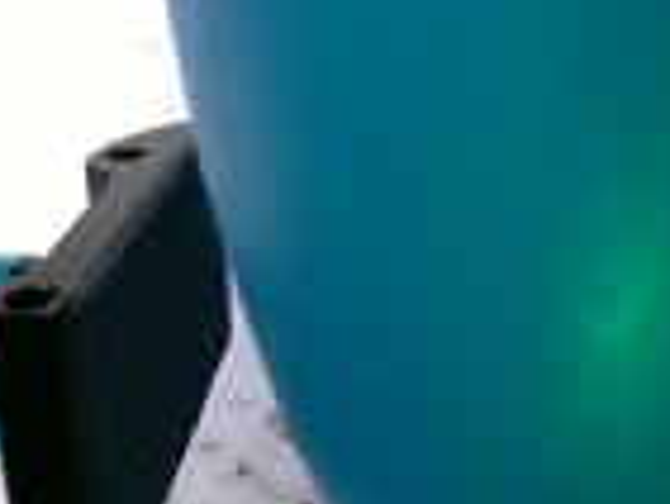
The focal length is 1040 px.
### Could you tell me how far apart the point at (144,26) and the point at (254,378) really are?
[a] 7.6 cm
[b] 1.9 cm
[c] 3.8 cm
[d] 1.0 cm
a

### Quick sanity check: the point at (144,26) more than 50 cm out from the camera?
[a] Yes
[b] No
b

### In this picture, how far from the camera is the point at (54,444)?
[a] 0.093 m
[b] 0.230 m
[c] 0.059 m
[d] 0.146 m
a

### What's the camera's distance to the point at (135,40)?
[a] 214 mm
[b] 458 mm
a

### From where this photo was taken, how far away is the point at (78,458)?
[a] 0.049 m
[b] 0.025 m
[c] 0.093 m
c

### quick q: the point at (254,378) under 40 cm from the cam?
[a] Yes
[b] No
a

